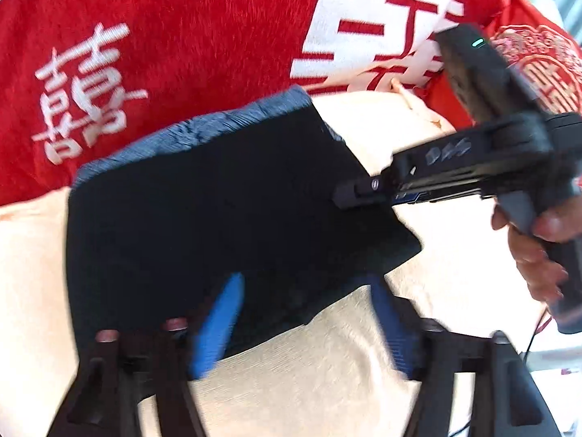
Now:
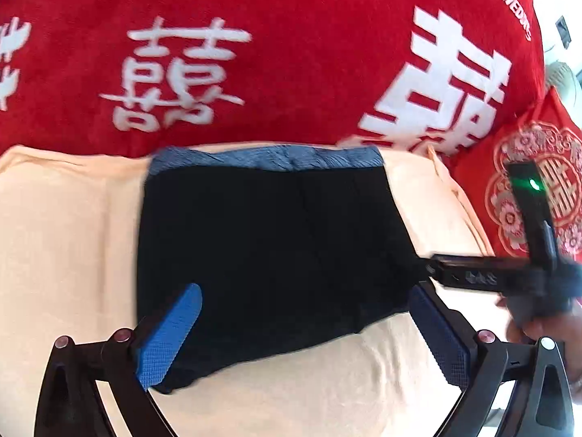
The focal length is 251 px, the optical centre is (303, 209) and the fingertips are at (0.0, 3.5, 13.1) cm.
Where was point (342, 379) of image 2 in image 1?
[319, 379]
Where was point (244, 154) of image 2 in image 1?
[144, 145]
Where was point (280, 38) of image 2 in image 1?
[161, 15]
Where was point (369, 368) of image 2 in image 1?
[352, 358]
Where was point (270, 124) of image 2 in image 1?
[186, 105]
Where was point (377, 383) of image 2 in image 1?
[367, 376]
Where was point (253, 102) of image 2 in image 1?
[162, 90]
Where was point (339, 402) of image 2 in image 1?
[320, 408]
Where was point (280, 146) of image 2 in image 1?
[183, 123]
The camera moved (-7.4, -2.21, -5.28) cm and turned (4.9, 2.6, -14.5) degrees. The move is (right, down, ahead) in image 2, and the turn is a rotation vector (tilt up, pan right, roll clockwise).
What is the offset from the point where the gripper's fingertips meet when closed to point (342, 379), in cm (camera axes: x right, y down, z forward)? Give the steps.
Match in image 1: (319, 379)
Lens distortion: too large to triangulate
Depth: about 21.8 cm
Right of the camera: about 4.0 cm
Down from the camera: about 18.0 cm
Offset = (right, down, depth) - fingertips = (4.0, 18.0, 21.8) - (0.0, 3.5, 13.1) = (4.0, 14.5, 8.7) cm
Would closing now pinch that exact spot? no
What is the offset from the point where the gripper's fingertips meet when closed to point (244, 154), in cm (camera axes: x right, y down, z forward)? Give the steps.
Match in image 1: (144, 145)
Lens distortion: too large to triangulate
Depth: about 23.7 cm
Right of the camera: about -5.8 cm
Down from the camera: about -5.3 cm
Offset = (right, down, depth) - fingertips = (-5.8, -5.3, 23.7) - (0.0, 3.5, 13.1) = (-5.8, -8.8, 10.6) cm
Would closing now pinch that exact spot? no
